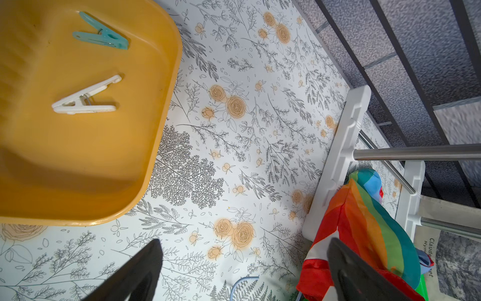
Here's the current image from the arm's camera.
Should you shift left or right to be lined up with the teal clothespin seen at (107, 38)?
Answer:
left
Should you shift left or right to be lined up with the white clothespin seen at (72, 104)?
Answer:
left
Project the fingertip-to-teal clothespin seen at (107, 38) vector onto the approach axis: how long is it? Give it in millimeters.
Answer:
198 millimeters
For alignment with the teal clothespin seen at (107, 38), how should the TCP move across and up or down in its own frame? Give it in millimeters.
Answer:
178 millimeters left; 110 millimeters up
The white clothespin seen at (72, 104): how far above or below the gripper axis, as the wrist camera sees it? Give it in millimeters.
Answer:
40 millimeters up
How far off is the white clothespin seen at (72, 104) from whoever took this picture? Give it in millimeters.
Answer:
207 millimeters
